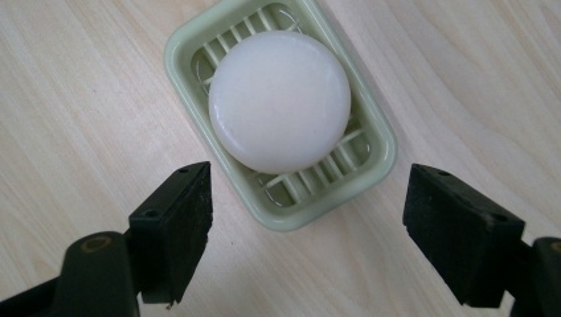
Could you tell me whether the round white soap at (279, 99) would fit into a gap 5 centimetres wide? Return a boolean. False
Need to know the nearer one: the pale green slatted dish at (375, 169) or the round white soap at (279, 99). The round white soap
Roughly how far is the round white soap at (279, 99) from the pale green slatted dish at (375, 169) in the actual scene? 6.2 centimetres
